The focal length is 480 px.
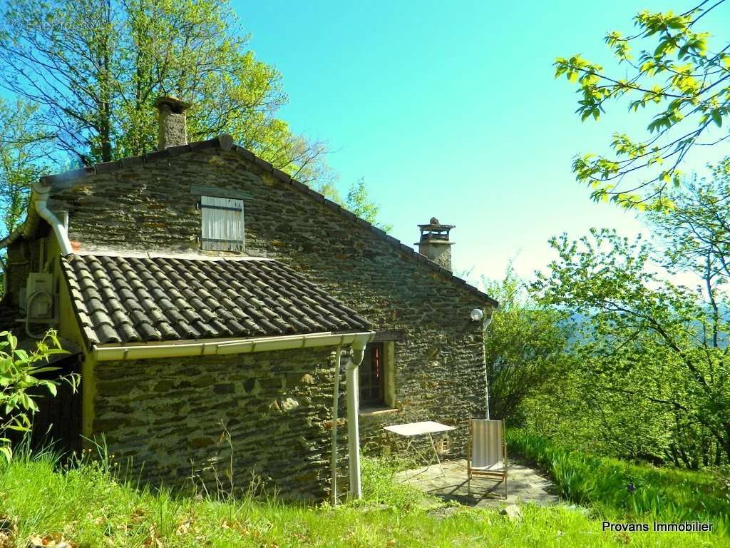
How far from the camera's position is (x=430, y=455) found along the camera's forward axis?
931 cm

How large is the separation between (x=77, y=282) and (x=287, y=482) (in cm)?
345

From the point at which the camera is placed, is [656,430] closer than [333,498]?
No

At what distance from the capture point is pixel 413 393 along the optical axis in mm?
9367

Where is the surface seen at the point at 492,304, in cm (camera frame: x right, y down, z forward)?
(277, 66, 1038)

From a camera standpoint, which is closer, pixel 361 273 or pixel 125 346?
pixel 125 346

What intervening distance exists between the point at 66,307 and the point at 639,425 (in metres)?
14.1

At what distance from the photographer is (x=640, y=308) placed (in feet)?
43.5

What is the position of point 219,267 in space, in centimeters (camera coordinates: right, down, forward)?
(-222, -10, 732)

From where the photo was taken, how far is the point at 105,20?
14.5 metres

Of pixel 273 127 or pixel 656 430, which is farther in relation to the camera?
pixel 273 127

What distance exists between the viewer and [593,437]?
1447 centimetres

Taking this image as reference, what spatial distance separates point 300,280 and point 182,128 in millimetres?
3608

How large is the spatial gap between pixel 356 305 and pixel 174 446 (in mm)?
4443

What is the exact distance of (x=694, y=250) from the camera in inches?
510

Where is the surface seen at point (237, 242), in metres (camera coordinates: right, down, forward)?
(-2.10, -0.51, 7.92)

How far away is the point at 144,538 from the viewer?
3.34m

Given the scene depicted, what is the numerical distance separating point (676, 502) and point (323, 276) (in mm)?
6453

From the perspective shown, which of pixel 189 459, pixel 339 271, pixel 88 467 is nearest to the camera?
pixel 88 467

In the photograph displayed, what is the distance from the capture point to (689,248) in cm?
1298

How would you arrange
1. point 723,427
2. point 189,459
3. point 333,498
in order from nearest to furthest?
point 189,459 < point 333,498 < point 723,427

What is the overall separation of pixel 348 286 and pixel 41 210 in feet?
15.9

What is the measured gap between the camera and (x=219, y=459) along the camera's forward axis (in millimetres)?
5340
